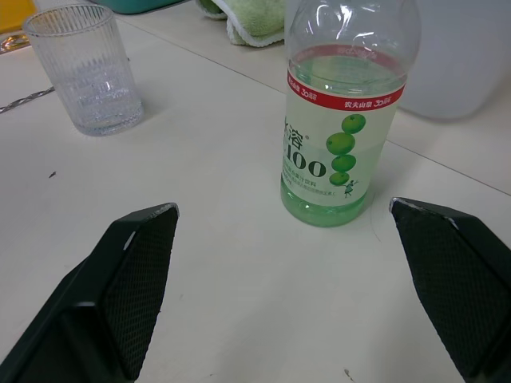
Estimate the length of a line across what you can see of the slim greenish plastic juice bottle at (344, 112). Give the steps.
Physical size ~ 5.6 cm
Opposite edges: (287, 110), (393, 114)
Size in the image = sqrt((393 - 287)**2 + (114 - 110)**2) = 106 px
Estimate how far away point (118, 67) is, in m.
0.270
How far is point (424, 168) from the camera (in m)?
0.259
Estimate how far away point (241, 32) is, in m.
0.391
